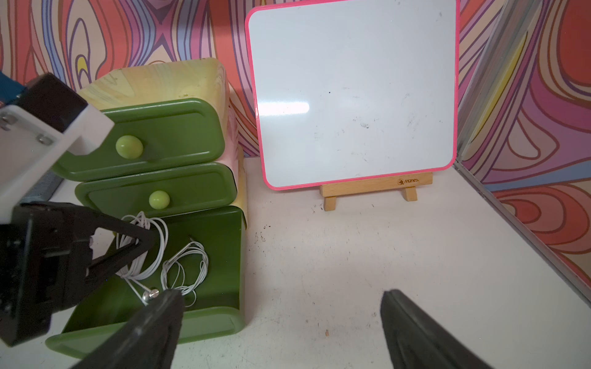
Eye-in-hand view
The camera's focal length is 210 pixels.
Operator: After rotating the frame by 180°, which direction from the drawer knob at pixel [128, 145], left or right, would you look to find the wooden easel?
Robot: left
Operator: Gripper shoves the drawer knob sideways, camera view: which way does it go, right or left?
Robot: left
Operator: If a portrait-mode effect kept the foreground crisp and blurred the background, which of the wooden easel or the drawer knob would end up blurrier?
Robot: the wooden easel
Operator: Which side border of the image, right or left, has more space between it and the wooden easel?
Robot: left
